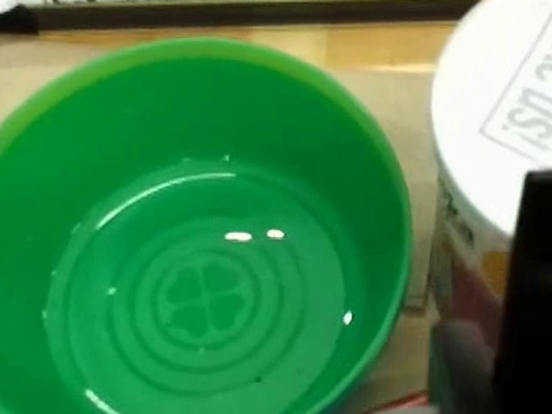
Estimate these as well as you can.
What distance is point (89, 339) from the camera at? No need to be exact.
29 cm.
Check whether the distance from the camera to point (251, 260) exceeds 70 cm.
No.
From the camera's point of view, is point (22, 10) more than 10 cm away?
Yes.
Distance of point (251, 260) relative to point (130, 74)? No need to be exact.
6 cm.
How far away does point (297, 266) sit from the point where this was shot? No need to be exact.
30 cm.
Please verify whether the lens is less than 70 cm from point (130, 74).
Yes.
